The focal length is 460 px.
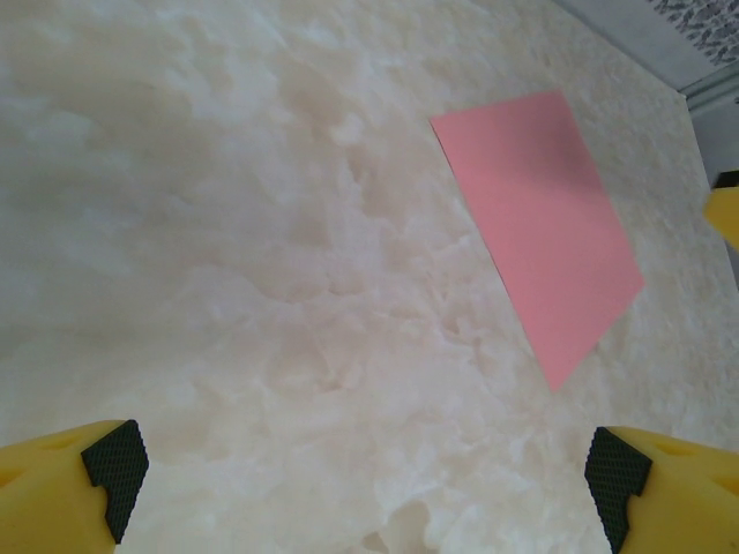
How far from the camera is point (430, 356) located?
0.798 feet

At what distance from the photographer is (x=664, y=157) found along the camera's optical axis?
533 mm

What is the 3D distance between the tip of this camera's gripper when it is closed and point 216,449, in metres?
0.099

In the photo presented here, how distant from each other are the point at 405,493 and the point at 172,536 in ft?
0.345

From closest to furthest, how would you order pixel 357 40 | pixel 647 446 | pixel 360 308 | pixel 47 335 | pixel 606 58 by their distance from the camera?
pixel 647 446 → pixel 47 335 → pixel 360 308 → pixel 357 40 → pixel 606 58

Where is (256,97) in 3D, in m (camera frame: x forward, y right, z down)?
(0.218, -0.051, -0.088)

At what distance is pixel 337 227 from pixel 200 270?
0.239ft

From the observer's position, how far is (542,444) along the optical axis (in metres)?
0.280

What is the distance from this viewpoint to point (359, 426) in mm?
208

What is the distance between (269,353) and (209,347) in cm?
2.5

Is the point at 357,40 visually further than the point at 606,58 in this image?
No

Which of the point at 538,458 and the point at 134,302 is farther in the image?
the point at 538,458

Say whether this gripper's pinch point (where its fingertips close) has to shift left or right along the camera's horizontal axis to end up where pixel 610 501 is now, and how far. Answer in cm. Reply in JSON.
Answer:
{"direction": "right", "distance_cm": 4.7}

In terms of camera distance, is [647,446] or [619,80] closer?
[647,446]

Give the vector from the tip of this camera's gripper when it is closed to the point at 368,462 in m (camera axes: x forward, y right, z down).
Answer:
(0.113, 0.002, 0.048)

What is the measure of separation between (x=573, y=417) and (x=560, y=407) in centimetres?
1.5

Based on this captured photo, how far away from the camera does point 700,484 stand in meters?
0.066

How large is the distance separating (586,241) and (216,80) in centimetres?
30.7

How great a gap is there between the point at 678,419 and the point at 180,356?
42.5 cm

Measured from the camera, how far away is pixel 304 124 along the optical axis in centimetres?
23.1

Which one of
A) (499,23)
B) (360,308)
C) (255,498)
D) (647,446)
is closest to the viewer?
(647,446)

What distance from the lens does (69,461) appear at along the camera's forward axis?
0.240 ft

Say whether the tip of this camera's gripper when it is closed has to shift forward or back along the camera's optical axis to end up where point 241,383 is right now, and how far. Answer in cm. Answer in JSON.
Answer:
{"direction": "forward", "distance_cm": 8.8}

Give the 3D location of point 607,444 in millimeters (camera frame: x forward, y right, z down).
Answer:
(87, 48, 32)

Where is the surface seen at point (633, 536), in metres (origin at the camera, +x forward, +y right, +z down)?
(0.080, 0.048, 0.046)

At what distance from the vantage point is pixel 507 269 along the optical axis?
0.986ft

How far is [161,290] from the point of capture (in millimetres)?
172
